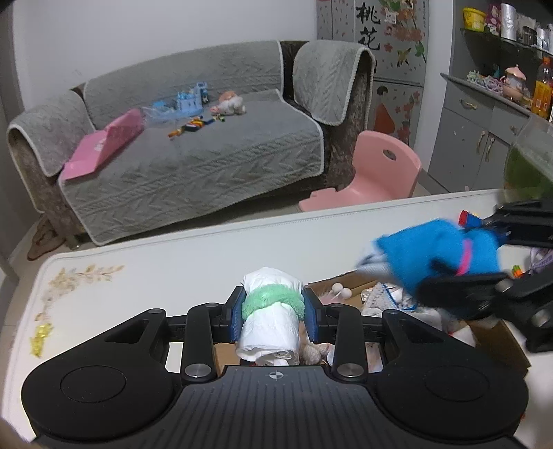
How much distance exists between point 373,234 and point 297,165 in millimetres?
715

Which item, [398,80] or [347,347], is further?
[398,80]

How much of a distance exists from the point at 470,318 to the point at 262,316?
109 millimetres

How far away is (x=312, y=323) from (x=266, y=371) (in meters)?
0.047

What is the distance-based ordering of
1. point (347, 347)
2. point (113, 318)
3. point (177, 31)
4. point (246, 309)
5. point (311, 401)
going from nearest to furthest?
1. point (311, 401)
2. point (347, 347)
3. point (246, 309)
4. point (113, 318)
5. point (177, 31)

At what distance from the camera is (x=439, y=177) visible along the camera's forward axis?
123.2cm

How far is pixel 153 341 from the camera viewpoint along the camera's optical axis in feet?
0.248

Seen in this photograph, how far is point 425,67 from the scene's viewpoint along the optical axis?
1036 millimetres

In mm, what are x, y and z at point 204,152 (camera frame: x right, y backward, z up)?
(-272, -918, 314)

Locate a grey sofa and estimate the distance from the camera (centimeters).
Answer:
(194, 155), 91.3 centimeters

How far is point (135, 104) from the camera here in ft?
3.749

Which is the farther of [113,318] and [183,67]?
[183,67]

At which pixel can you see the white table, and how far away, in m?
[156,273], 0.347 m

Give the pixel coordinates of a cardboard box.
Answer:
[498, 342]

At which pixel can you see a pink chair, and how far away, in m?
(380, 173), 0.790 m

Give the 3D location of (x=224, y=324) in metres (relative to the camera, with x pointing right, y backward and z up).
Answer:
(-0.021, -0.097, -0.035)

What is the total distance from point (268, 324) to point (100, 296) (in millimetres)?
327

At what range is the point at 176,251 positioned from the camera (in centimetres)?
38.1

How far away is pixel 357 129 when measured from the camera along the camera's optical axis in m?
1.023

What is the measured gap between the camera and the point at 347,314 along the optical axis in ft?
0.315

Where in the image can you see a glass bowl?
[529, 162]

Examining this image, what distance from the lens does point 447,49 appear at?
0.844 m

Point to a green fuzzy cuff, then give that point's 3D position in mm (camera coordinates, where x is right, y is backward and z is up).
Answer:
(269, 297), at (-3, -126, -30)
